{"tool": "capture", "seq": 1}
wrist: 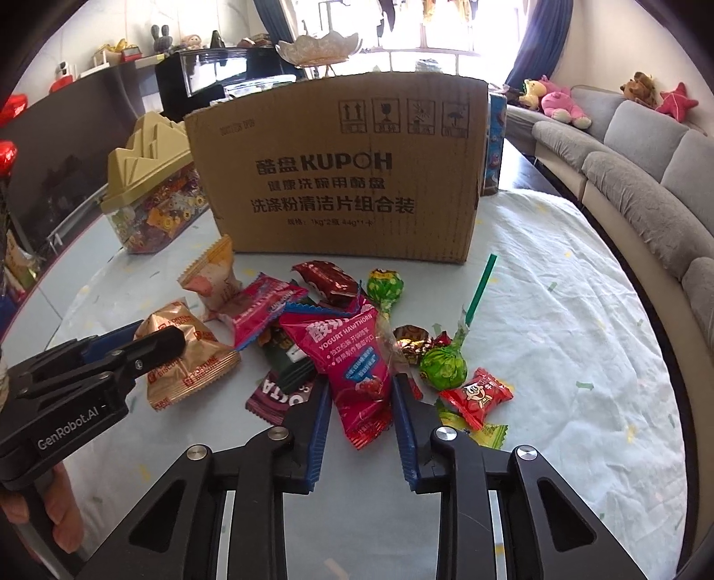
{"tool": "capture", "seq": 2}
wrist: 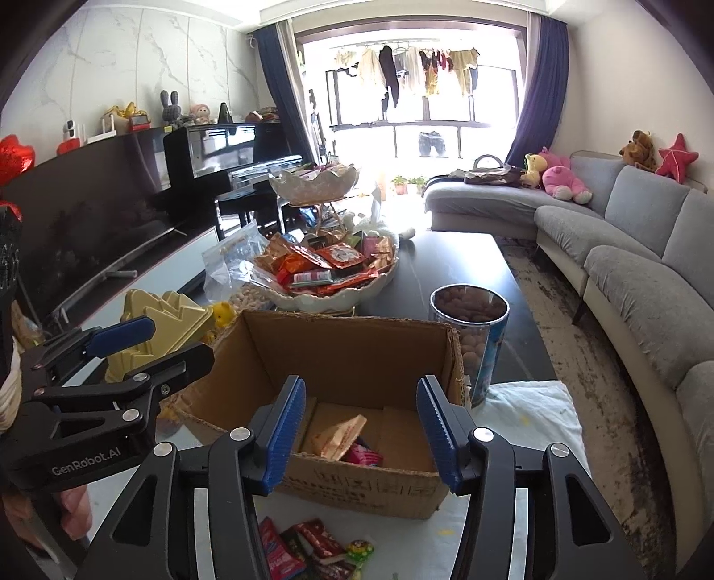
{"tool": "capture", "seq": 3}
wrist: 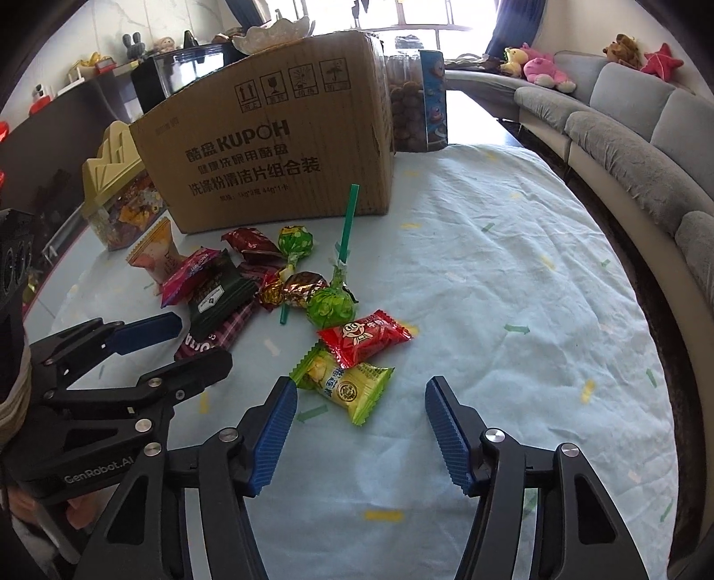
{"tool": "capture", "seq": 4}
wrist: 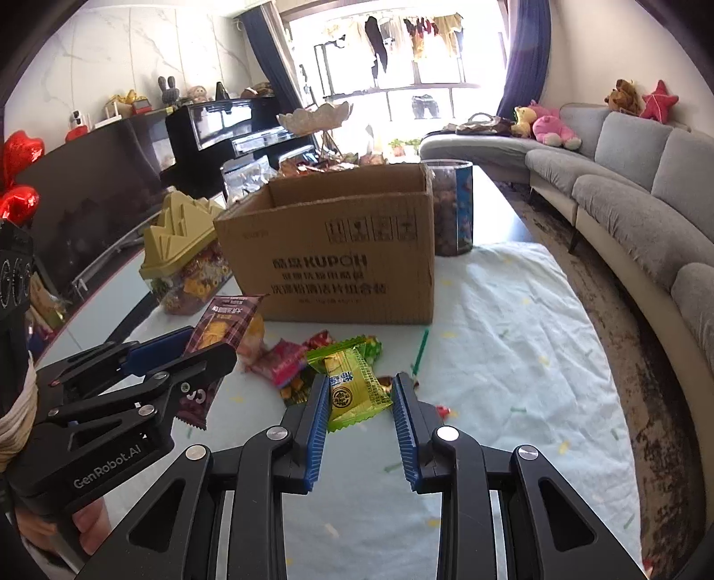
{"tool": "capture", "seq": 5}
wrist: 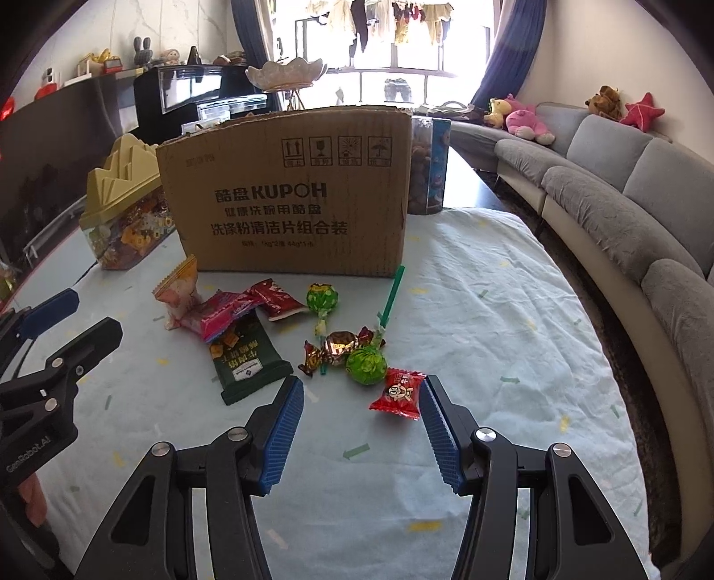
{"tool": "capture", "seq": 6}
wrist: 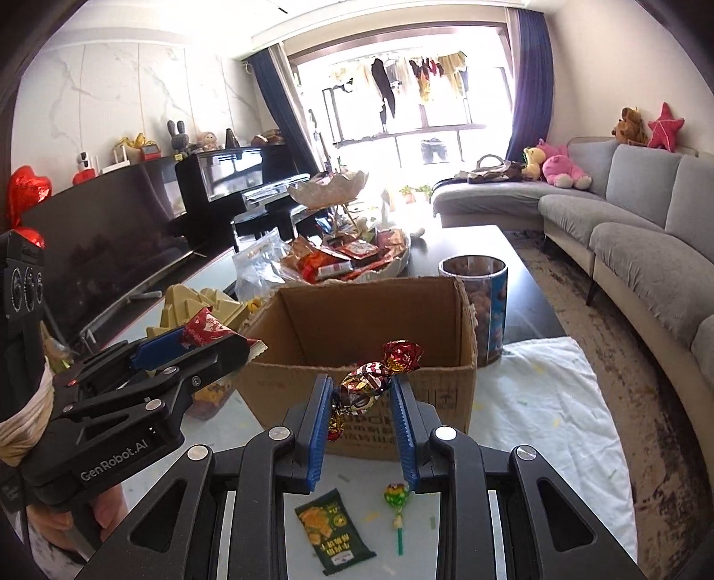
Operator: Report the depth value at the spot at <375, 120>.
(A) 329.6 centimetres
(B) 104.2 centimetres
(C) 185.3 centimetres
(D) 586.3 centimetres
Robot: A
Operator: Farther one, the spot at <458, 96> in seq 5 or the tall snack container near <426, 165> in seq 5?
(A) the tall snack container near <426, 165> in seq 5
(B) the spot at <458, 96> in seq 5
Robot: B
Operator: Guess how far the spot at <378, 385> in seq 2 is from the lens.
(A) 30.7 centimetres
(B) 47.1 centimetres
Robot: A
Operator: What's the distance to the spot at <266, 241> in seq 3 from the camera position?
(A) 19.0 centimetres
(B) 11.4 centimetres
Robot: A
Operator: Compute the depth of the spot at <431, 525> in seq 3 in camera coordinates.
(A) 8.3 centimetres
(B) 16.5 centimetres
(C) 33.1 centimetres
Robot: A
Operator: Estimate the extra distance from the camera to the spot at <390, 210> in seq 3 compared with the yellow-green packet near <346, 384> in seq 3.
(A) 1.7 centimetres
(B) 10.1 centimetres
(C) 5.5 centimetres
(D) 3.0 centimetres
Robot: B
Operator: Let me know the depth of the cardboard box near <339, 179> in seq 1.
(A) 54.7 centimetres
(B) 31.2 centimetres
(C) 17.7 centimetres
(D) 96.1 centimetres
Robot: C
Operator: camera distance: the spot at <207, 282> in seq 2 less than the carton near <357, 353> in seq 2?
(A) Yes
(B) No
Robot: B
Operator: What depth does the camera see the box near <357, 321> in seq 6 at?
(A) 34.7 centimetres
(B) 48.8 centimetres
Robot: A
